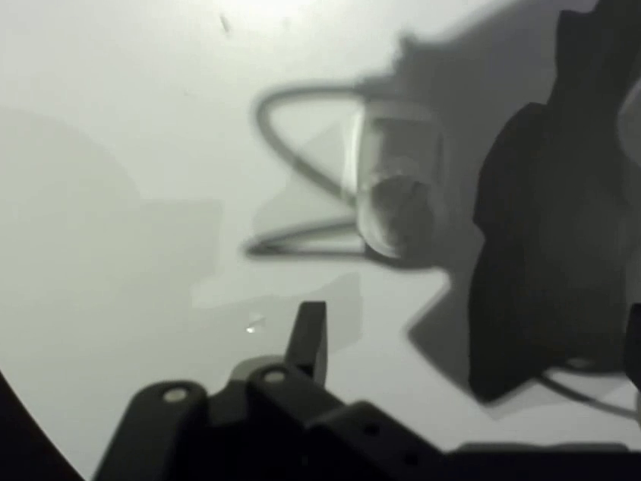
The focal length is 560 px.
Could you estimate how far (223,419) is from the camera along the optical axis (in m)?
0.11

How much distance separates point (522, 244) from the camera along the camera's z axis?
0.32 metres

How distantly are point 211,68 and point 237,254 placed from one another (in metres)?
0.11

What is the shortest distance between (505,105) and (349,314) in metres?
0.15

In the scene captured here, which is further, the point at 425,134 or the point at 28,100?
the point at 28,100

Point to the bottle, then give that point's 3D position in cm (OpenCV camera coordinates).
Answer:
(398,151), at (3.1, -3.5, 21.8)

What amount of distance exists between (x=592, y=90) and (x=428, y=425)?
0.776ft

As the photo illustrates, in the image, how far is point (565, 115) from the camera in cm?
28.6

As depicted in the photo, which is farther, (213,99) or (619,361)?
(619,361)

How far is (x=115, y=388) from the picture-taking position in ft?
1.27

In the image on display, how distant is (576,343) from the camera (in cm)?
33.9

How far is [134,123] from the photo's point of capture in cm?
31.3

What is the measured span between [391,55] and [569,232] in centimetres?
14.3

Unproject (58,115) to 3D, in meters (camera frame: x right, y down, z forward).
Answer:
(-0.140, -0.068, 0.316)

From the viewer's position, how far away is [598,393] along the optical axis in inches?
13.87

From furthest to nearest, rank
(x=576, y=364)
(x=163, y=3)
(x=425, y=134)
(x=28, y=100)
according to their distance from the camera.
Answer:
1. (x=576, y=364)
2. (x=28, y=100)
3. (x=163, y=3)
4. (x=425, y=134)

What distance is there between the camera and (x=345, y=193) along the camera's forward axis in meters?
0.32

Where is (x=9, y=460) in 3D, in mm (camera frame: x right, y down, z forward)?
(-225, 161, 429)
